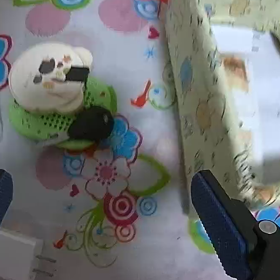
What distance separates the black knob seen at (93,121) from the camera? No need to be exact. 22 centimetres.
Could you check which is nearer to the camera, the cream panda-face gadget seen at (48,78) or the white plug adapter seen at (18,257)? The white plug adapter.
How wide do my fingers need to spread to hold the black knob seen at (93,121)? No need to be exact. 4 centimetres.
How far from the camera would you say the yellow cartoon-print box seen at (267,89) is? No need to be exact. 24 centimetres.
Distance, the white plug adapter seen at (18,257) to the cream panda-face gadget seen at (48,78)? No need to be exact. 16 centimetres.
